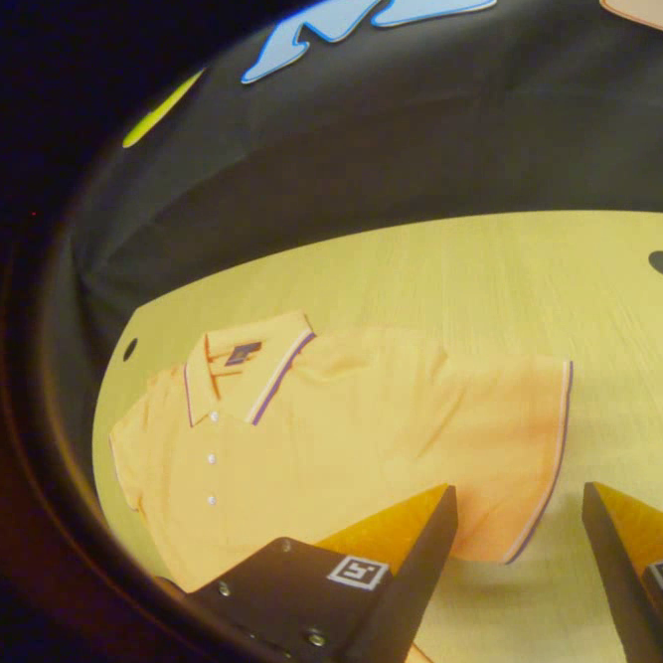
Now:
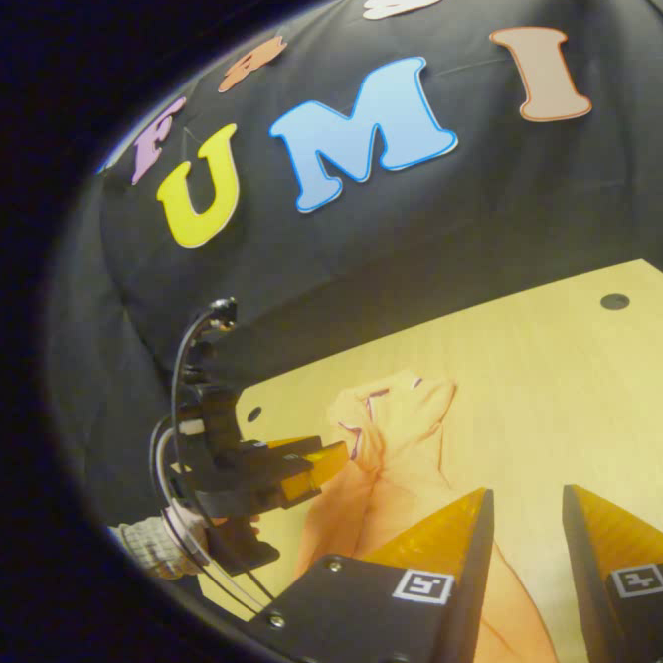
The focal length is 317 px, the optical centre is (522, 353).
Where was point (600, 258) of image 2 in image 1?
[648, 198]
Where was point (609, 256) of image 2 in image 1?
[661, 199]
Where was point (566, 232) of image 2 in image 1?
[610, 147]
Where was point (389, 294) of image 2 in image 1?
[313, 188]
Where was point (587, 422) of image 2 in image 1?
hidden
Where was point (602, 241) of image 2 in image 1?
[656, 175]
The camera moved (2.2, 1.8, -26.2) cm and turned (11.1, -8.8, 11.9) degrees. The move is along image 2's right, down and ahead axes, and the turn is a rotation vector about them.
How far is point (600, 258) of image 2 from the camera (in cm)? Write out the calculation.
In image 1: (648, 198)
Lens distortion: too large to triangulate
Depth: about 69.6 cm
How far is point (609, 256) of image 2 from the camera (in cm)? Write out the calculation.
In image 1: (661, 199)
Lens distortion: too large to triangulate
Depth: about 69.2 cm
